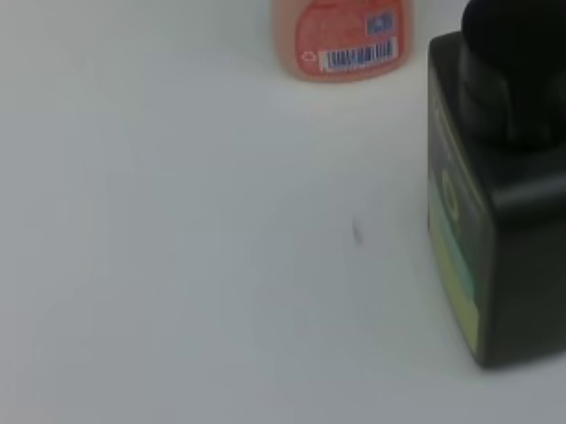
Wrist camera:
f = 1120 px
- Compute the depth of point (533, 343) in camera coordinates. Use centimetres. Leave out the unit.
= 36.2
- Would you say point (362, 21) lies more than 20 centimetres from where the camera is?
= Yes
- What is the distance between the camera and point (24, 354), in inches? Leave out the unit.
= 15.7
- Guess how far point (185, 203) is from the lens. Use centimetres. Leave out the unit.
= 42.7
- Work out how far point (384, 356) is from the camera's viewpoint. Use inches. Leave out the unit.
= 15.3
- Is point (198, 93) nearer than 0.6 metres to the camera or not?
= Yes
